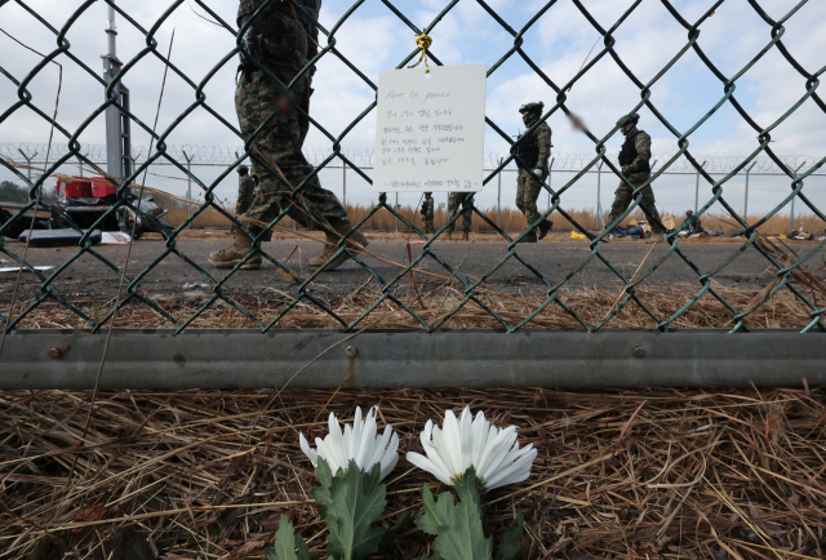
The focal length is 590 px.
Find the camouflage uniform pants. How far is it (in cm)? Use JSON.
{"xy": [280, 155], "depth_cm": 246.8}
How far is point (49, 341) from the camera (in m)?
1.23
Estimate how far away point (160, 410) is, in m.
1.30
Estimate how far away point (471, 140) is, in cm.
122.2
